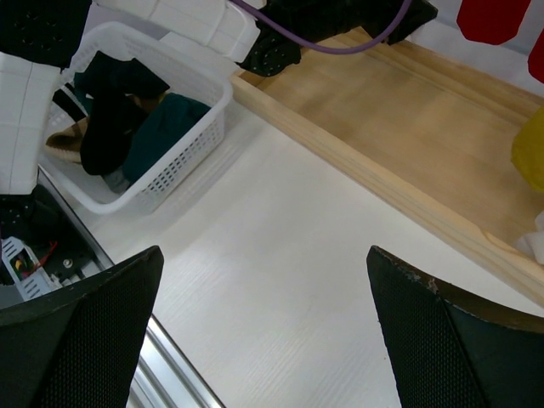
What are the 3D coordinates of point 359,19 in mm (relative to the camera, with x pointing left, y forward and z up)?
(-115, 436, 247)

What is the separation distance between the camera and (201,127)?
45.3cm

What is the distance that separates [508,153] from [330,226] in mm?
275

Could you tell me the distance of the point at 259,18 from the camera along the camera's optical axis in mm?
383

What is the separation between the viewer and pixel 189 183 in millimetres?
543

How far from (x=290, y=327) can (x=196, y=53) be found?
570mm

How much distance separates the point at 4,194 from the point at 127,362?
0.42 metres

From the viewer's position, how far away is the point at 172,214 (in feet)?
1.71

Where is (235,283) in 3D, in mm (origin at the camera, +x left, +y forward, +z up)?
(51, 456, -105)

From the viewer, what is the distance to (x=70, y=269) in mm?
493

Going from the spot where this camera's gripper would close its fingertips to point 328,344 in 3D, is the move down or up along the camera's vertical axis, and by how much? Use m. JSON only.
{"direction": "down", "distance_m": 0.147}

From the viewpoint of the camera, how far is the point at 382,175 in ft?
1.43

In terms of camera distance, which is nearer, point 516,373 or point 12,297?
point 516,373

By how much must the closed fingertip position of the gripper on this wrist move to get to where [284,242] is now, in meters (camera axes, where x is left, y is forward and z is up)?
(-0.021, 0.321, -0.030)

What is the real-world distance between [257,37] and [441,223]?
315 mm

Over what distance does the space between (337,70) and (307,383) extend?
499 millimetres

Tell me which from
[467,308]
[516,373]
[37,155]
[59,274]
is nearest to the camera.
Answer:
[516,373]

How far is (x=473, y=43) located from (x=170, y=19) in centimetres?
52.3

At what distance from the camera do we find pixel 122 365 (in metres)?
0.11

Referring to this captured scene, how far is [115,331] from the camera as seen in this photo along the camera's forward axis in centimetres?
10.3

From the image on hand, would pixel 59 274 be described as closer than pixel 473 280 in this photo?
No

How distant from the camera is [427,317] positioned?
9.4 centimetres

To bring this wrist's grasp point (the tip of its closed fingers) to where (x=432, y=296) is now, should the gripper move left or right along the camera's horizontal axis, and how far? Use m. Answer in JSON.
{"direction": "right", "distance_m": 0.048}

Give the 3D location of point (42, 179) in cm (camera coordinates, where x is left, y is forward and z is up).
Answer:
(41.2, 59.3, 4.9)

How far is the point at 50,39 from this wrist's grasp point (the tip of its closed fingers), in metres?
0.29

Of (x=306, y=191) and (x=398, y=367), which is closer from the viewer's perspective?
(x=398, y=367)

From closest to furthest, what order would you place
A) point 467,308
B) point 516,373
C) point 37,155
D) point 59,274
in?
point 516,373 → point 467,308 → point 37,155 → point 59,274
